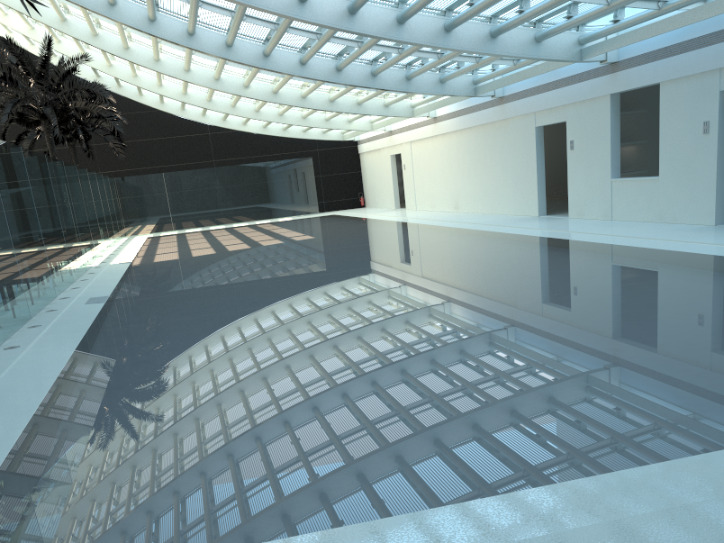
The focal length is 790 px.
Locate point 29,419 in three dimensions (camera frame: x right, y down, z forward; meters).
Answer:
(-2.70, 1.19, 6.32)

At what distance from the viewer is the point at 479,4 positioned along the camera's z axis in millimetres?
14831

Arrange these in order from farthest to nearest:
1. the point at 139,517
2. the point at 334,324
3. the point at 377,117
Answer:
the point at 377,117 → the point at 334,324 → the point at 139,517

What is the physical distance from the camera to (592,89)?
61.1ft

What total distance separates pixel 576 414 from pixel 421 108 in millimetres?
24093

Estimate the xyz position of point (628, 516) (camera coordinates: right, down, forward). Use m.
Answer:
(1.18, 1.06, 3.31)

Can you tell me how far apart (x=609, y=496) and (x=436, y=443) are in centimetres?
130

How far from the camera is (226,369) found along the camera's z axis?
24.2ft

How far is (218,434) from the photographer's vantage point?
5.33m

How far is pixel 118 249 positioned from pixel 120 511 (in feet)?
83.8

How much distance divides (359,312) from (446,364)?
3283 millimetres

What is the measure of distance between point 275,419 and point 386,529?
7.20ft

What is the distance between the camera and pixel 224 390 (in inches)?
259

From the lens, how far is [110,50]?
26.8 metres

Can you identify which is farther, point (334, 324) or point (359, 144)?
point (359, 144)

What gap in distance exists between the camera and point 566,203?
87.2 feet

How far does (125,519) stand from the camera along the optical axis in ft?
13.1

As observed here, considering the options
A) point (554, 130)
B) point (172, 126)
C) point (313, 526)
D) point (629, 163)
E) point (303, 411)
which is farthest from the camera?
point (172, 126)

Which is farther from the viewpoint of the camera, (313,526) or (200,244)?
(200,244)

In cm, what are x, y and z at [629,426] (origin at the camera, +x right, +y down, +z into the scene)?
(160, 90, 456)

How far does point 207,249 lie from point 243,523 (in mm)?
20814

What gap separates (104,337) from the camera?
10067mm

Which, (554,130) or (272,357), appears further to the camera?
(554,130)
